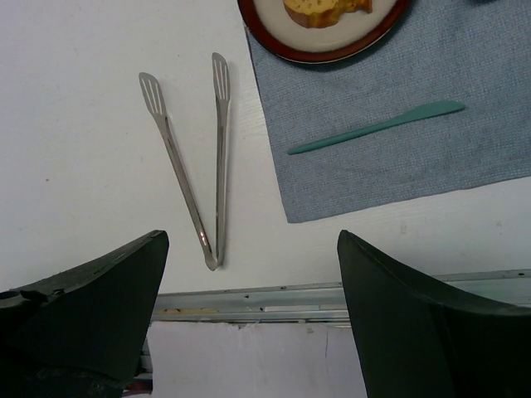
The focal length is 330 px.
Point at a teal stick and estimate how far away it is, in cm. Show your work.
Position in the image: (426, 111)
Edge pixels: (293, 147), (460, 102)
Size in pixels = sqrt((460 - 293)^2 + (147 - 102)^2) = 173 px
Actual size: about 18.0 cm
Depth = focal length * actual size / size in pixels = 330 * 18.0 / 173 = 34.3 cm
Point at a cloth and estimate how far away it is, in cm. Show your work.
Position in the image: (460, 50)
Edge pixels: (391, 31), (424, 195)
Size in pixels = sqrt((424 - 391)^2 + (195 - 31)^2) = 167 px
Actual size: about 17.6 cm
Depth = focal length * actual size / size in pixels = 330 * 17.6 / 167 = 34.8 cm
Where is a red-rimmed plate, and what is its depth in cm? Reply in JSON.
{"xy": [358, 29], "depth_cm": 34.5}
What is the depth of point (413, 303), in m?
0.076
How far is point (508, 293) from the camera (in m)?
0.338
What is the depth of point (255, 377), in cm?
45.0
